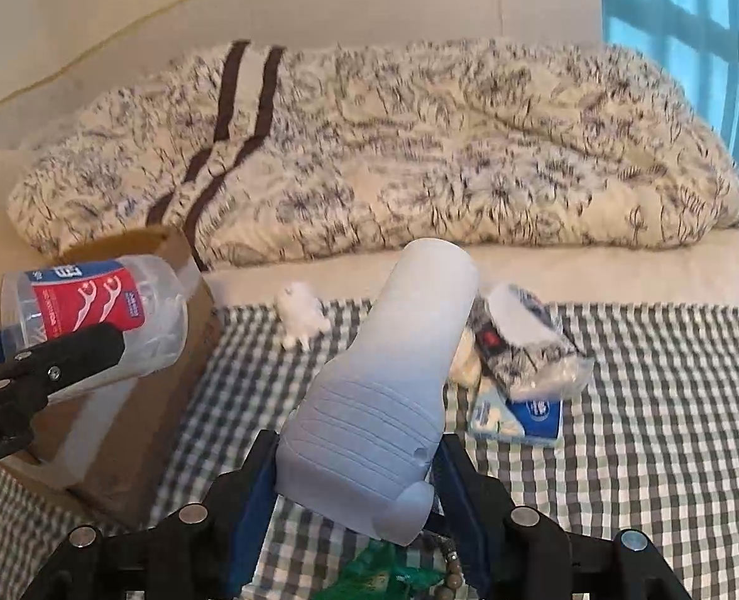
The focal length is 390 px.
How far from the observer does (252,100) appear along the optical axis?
2.509 feet

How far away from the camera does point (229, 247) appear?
1.800 feet

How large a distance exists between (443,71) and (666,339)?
2.091ft

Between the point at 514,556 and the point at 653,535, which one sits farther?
the point at 653,535

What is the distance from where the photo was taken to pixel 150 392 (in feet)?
0.98

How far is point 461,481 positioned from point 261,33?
135.5 cm

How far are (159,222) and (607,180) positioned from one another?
701mm

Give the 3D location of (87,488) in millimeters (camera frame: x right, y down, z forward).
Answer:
(-209, 132, 203)

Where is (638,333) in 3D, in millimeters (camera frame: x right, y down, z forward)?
(285, 27, 338)

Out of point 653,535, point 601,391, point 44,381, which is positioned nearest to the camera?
point 44,381

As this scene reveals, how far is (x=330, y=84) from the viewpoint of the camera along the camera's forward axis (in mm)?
815

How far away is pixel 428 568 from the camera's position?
21.5 centimetres

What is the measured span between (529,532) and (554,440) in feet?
0.77

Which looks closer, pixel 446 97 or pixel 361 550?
pixel 361 550

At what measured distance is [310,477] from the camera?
0.299ft

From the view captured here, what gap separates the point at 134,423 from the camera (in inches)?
10.67

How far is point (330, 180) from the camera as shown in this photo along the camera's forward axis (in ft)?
1.86

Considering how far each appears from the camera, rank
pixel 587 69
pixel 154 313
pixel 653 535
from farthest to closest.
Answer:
pixel 587 69 > pixel 653 535 > pixel 154 313

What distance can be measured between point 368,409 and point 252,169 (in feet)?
2.14

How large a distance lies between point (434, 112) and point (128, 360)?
70.3 centimetres

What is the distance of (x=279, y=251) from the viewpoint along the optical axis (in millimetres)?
541

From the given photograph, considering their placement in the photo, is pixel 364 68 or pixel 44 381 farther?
pixel 364 68

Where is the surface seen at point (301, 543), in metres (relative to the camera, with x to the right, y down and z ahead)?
(-0.050, 0.178, 0.242)
